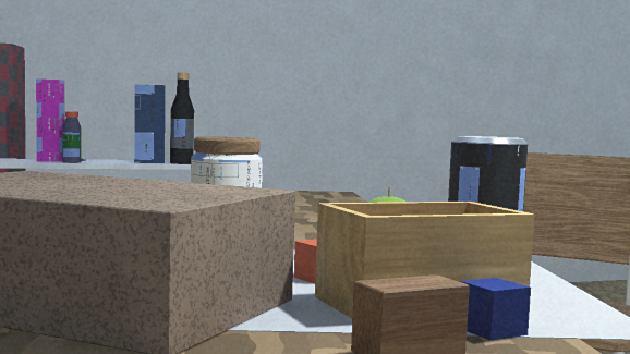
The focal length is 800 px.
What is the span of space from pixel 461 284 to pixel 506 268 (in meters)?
0.115

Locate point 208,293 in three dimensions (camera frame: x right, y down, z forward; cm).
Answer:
(-6.4, 7.0, 47.4)

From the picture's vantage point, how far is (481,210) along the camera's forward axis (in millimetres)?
620

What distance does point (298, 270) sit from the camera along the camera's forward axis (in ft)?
2.185

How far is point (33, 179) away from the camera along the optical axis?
1.972 ft

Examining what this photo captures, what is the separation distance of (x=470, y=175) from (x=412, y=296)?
26.8 centimetres

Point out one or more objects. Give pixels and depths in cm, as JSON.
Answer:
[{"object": "box", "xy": [77, 254], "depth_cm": 45.8}, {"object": "bin", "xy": [418, 244], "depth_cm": 53.7}, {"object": "block", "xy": [409, 319], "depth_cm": 44.5}, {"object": "cube", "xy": [497, 308], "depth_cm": 50.0}]

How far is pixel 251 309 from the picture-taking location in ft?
1.730

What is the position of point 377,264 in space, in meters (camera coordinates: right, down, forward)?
(0.041, 0.058, 0.526)

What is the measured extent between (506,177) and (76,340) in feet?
1.277

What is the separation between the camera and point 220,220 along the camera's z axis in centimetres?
48.3

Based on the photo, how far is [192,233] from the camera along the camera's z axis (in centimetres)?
45.3

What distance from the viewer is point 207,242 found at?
470 millimetres

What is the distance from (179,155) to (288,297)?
1476 millimetres

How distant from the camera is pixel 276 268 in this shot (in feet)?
1.835
